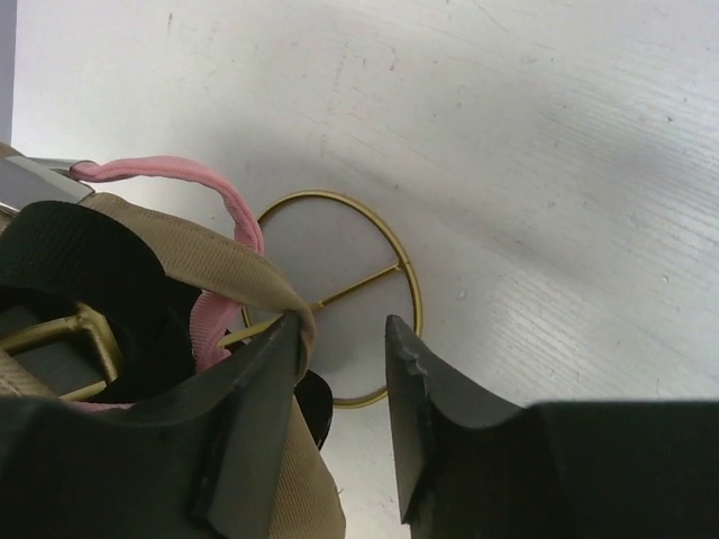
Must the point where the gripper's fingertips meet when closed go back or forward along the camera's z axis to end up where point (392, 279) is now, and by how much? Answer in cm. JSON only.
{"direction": "forward", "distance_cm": 10.8}

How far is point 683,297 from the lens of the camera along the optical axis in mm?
186

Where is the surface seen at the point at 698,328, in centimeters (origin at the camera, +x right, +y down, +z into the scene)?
(14.5, 2.2, 18.6)

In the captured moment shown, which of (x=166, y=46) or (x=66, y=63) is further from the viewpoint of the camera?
(x=66, y=63)

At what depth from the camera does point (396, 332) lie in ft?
0.41

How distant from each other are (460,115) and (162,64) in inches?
9.22

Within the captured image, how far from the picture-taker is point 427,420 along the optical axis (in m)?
0.07

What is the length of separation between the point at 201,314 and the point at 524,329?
16.1cm

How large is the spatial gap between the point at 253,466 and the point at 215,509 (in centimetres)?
2.0

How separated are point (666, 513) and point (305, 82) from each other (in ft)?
0.90

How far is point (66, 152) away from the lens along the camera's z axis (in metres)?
0.41

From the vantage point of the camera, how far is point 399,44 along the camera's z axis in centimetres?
22.8

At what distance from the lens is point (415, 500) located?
0.08 meters

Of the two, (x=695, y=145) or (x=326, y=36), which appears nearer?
(x=695, y=145)

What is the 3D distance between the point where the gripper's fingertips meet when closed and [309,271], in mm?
142

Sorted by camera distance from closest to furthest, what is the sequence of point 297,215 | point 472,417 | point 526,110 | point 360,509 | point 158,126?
point 472,417, point 526,110, point 297,215, point 360,509, point 158,126

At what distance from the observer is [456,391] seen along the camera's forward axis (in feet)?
0.28

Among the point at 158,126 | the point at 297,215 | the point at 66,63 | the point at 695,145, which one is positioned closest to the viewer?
the point at 695,145

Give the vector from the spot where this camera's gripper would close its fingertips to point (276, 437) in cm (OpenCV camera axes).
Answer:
(-1.5, 2.5, -3.8)

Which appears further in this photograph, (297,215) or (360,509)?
(360,509)

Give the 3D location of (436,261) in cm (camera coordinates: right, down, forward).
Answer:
(4.2, -0.8, 24.1)

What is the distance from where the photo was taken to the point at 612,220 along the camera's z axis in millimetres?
194

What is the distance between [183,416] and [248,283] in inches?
2.64

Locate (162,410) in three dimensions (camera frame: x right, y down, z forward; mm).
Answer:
(-31, 21, 70)

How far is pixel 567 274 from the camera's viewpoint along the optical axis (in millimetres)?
208

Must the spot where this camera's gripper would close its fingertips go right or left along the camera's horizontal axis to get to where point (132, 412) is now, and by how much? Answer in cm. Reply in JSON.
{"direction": "left", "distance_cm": 2.9}

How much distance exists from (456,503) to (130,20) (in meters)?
0.40
